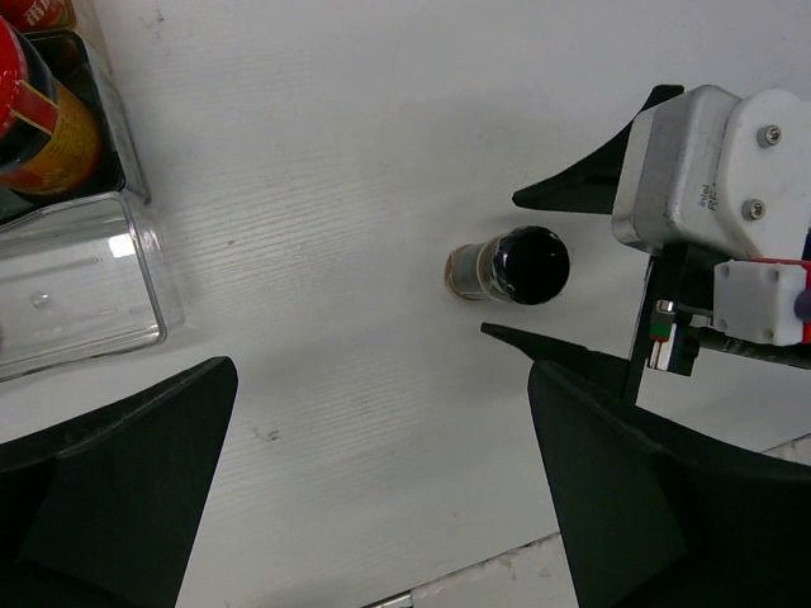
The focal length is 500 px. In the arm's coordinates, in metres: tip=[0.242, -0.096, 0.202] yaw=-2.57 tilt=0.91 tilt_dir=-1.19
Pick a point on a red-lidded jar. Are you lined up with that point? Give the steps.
Red-lidded jar: at (48, 132)
Where the gripper would land if it went straight down: (326, 337)
Offset right in the picture ~ -0.122 m
Offset up in the picture ~ 0.091 m
Picture right, in the arm's axes = (cos(yaw), sin(yaw)) = (cos(-2.57), sin(-2.57)) = (-0.841, -0.541)
Picture up, in the arm's axes = (-sin(yaw), cos(yaw)) = (0.541, -0.841)
Move = offset right * picture right + offset up * picture up = -0.122 * (-0.841, -0.541) + 0.091 * (0.541, -0.841) = (0.152, -0.011) m
Goal = tip + move = (0.242, -0.096) + (0.152, -0.011) = (0.394, -0.107) m
Distance to move = sqrt(0.152**2 + (-0.011)**2) = 0.152 m
Lined up (within 0.02 m)? 0.152 >= 0.02, so no
